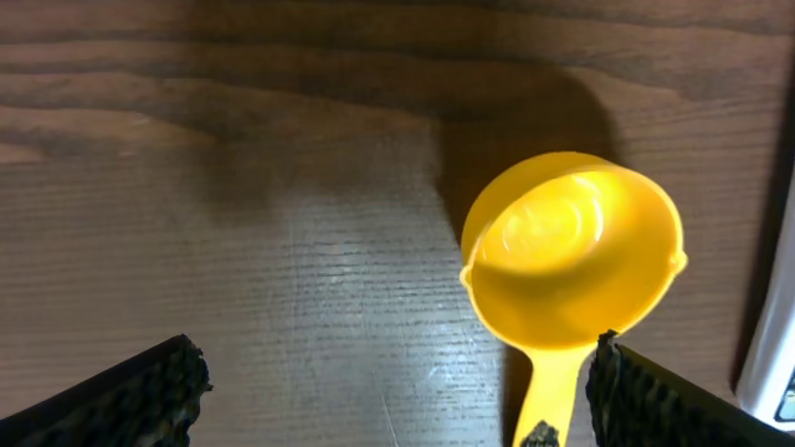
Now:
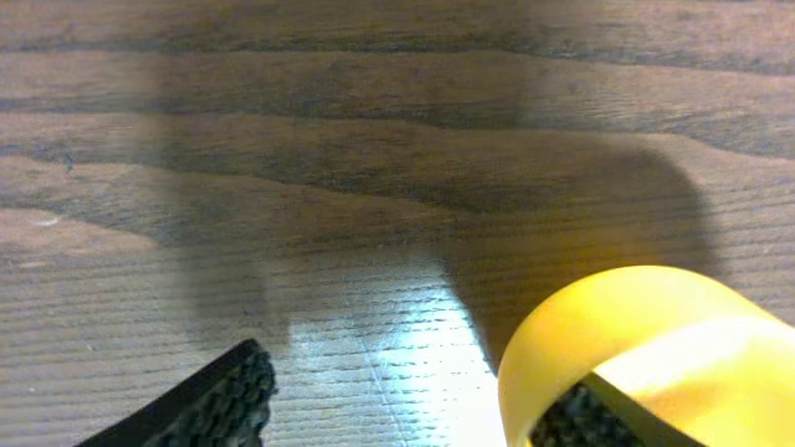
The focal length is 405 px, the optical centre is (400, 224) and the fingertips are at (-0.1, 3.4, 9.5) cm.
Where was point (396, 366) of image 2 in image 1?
[388, 243]
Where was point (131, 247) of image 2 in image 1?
[199, 143]
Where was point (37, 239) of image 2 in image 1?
[132, 134]
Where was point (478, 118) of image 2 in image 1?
[450, 53]
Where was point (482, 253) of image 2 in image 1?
[452, 153]
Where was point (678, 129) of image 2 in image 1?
[590, 64]
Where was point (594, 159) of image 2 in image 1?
[532, 84]
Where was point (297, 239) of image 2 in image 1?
[318, 139]
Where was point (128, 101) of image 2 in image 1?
[206, 34]
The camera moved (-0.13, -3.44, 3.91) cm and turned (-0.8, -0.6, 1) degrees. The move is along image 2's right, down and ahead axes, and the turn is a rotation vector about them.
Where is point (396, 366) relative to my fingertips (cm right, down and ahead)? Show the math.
Same point in image 1: (388, 243)
Lens distortion: small
With the camera's turn undone = (388, 243) rotated by (0.8, 0.6, -1) degrees = (393, 238)
Shift in y = 238 − 366 = -128 px
Pixels from centre = 238 − 224 = 14 px
Depth = (focal length × move down − pixels from centre × move ahead) ÷ shift = (405 × (-3.44) − 14 × 3.91) ÷ (-128) = (-1393.2 − 54.74) ÷ (-128) = -1447.94 ÷ (-128) = 11.3 cm
Right of the camera = (x − centre x) × depth ÷ focal length = (396 − 400) × 11.3 ÷ 405 = -0.1 cm
Down from the camera = (y − centre y) × depth ÷ focal length = (366 − 224) × 11.3 ÷ 405 = 4.0 cm
From the fingertips = (right, down, depth) − fingertips = (-0.1, 4.0, 11.3) − (-0.1, 3.4, 9.5) = (0.0, 0.6, 1.8) cm
Between the fingers? maybe
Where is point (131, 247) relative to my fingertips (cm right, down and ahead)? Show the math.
Same point in image 1: (199, 143)
Lens distortion: small
With the camera's turn undone = (199, 143) rotated by (0.8, 0.6, -1) degrees = (202, 141)
Shift in y = 141 − 247 = -106 px
Pixels from centre = 141 − 224 = -83 px
Depth = (focal length × move down − pixels from centre × move ahead) ÷ shift = (405 × (-3.44) − (-83) × 3.91) ÷ (-106) = (-1393.2 − (-324.53)) ÷ (-106) = -1068.67 ÷ (-106) = 10.1 cm
Right of the camera = (x − centre x) × depth ÷ focal length = (131 − 400) × 10.1 ÷ 405 = -6.7 cm
Down from the camera = (y − centre y) × depth ÷ focal length = (247 − 224) × 10.1 ÷ 405 = 0.6 cm
From the fingertips = (right, down, depth) − fingertips = (-6.7, 0.6, 10.1) − (-0.1, 3.4, 9.5) = (-6.6, -2.8, 0.6) cm
Between the fingers? no
